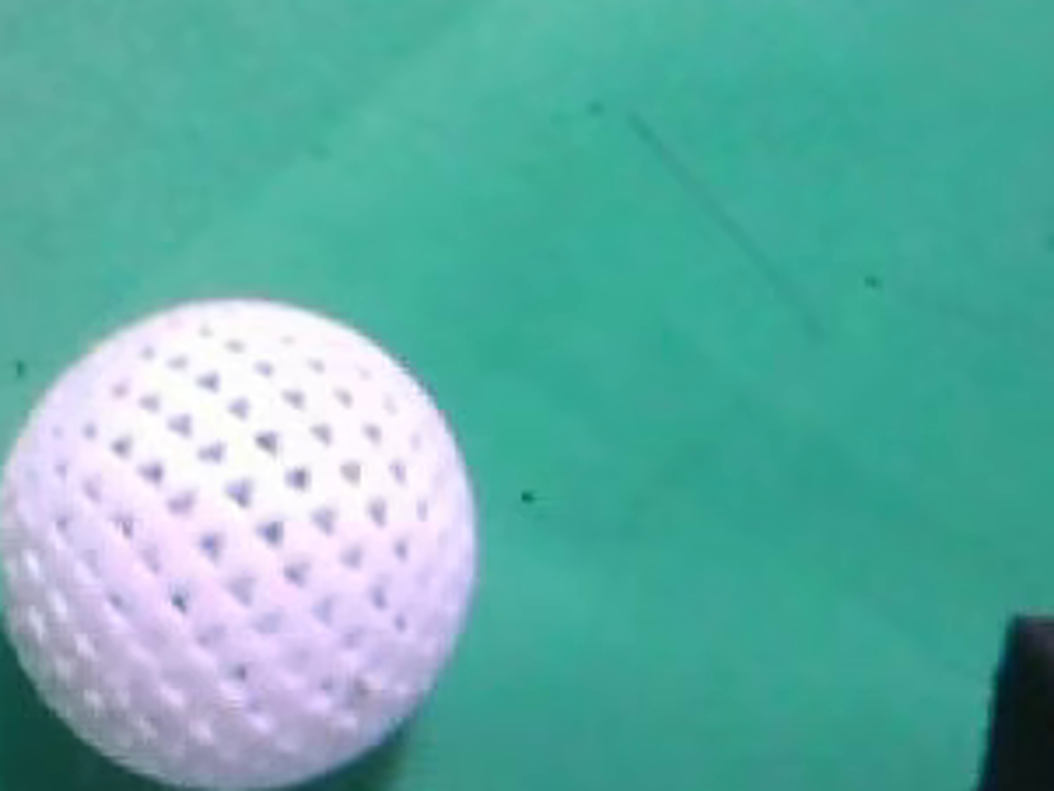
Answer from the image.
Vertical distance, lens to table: 169 mm
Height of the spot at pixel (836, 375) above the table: 0 mm
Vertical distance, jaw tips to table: 48 mm
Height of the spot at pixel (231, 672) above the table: 42 mm
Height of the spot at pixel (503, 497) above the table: 0 mm
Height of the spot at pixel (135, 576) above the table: 42 mm
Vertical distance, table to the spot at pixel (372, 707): 38 mm
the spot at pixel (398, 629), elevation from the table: 40 mm
